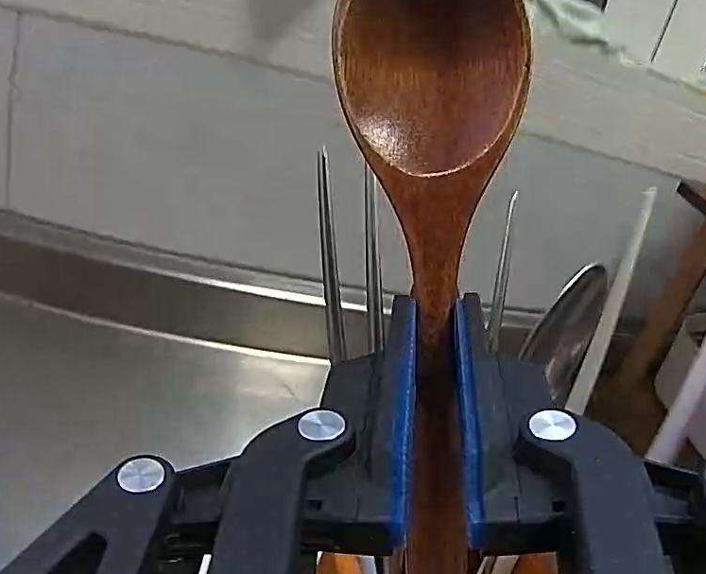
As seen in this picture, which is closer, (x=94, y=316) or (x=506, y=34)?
(x=506, y=34)

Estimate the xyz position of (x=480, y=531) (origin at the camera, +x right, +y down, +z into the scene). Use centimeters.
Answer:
(1.5, 3.3, 7.0)

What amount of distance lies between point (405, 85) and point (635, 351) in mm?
355

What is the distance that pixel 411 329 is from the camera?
0.11 m

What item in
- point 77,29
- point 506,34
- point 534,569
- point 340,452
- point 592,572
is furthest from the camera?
point 77,29

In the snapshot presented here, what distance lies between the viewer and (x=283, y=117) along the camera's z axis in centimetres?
32.5

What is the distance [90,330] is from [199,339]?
7.6 cm

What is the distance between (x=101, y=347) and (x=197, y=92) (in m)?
0.17

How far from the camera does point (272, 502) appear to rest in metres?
0.07

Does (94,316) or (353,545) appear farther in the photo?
(94,316)

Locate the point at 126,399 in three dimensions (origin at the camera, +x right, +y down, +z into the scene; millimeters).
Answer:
(-136, 72, 328)

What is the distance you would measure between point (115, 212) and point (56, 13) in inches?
5.06

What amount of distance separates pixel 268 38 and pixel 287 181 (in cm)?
8.9

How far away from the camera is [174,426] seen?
0.33 meters

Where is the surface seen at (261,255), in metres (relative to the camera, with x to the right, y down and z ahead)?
(-0.060, -0.019, 0.380)

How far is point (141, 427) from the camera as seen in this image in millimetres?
316

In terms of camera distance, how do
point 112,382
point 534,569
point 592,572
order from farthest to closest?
point 112,382, point 534,569, point 592,572

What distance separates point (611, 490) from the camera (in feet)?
0.22

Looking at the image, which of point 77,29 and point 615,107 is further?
point 615,107

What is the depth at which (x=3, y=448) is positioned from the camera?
0.27m

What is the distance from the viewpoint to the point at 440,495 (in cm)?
11.6

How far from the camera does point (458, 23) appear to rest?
0.11 meters

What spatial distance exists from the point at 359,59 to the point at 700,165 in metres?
0.38
